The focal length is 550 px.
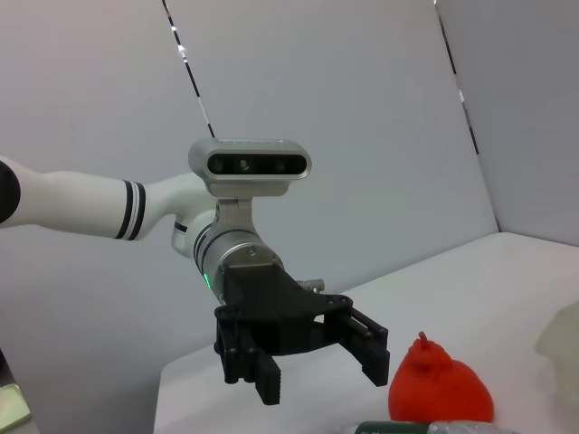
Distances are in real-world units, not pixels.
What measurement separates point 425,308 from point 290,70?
41.5 centimetres

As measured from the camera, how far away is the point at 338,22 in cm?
85.7

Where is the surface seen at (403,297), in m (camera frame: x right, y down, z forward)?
(0.157, 0.114, 0.792)

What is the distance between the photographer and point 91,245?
32.89 inches

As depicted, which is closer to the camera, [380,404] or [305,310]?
[305,310]

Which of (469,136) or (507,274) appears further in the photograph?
(469,136)

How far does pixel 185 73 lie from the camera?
827 millimetres

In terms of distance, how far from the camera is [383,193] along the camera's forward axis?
0.910 meters

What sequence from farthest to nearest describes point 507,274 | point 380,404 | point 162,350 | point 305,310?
point 162,350, point 507,274, point 380,404, point 305,310

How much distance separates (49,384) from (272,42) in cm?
62.8

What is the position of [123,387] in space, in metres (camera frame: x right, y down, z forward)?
(-0.271, 0.267, 0.872)

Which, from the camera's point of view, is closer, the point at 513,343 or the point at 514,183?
the point at 513,343

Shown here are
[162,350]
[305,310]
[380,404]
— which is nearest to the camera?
[305,310]

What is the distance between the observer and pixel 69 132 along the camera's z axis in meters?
0.808

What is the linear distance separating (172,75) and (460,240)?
54.3 cm

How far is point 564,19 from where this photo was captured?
627mm

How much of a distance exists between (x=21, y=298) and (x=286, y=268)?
40.3 centimetres

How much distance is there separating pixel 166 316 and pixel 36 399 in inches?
9.10

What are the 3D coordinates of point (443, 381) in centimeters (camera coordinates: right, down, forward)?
(12.2, 13.4, 45.3)

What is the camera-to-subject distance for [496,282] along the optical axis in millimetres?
733

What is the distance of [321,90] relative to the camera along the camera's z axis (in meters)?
0.868

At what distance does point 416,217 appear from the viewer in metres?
0.925

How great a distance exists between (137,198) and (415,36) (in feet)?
1.849
